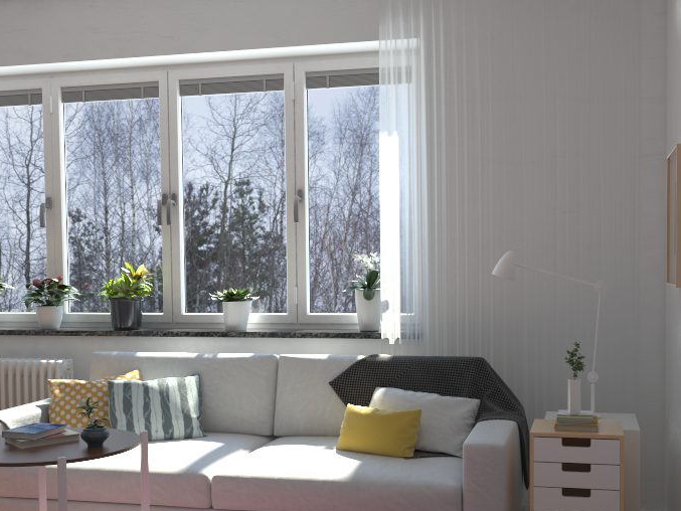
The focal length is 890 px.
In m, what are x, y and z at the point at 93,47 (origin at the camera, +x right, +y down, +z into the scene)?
(-1.38, -1.15, 5.12)

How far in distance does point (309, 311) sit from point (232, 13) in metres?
1.66

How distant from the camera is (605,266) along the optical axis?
169 inches

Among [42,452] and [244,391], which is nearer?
[42,452]

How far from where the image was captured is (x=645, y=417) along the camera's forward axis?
429 centimetres

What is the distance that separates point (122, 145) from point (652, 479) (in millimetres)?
3481

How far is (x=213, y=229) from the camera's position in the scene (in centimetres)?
519

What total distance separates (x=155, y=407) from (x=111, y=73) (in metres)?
2.13

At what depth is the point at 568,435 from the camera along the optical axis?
332 cm

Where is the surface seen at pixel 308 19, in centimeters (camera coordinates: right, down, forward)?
(-17, -124, 477)

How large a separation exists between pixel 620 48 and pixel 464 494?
226cm

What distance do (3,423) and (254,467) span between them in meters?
1.23

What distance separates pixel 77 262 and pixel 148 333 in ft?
2.56

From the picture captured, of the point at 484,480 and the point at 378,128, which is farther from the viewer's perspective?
the point at 378,128

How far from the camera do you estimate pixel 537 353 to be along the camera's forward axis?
14.3 ft

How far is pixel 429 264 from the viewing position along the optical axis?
4.54 m

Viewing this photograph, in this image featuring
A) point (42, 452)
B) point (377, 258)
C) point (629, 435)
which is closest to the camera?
point (42, 452)

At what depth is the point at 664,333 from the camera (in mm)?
4268

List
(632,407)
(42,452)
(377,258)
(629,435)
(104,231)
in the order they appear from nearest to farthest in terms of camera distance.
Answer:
(42,452) → (629,435) → (632,407) → (377,258) → (104,231)

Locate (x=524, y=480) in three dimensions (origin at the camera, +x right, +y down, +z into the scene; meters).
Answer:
(0.87, 1.07, 4.14)

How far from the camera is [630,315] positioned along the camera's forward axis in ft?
13.9

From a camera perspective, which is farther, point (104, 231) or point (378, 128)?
point (104, 231)

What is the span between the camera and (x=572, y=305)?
4.33m
